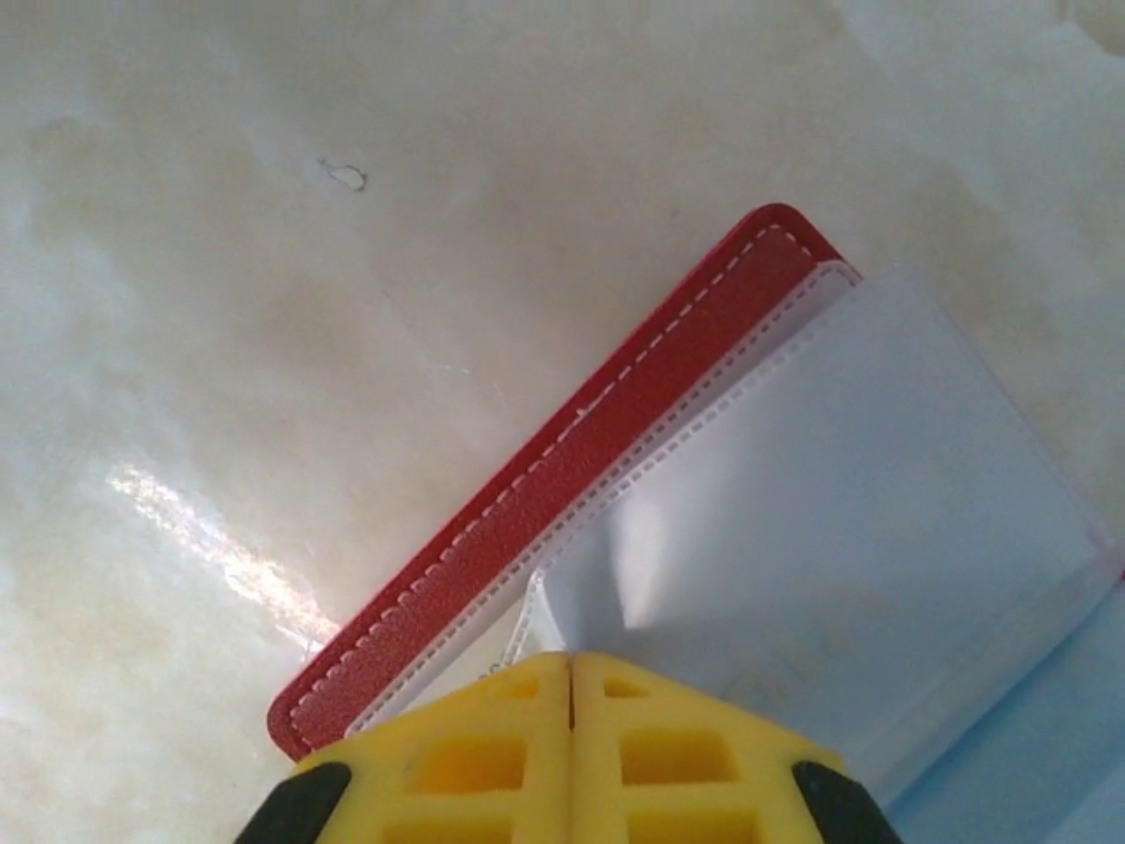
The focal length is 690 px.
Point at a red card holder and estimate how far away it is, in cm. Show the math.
Position in the image: (424, 616)
Edges: (290, 754), (809, 223)
Apparent size = √((809 - 290)² + (754 - 223)²) = 743 px
Actual size ≈ 10.6 cm
Depth = focal length × actual size / apparent size = 690 × 10.6 / 743 = 9.8 cm
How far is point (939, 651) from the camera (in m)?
0.092
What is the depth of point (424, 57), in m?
0.100
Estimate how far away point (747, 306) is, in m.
0.094
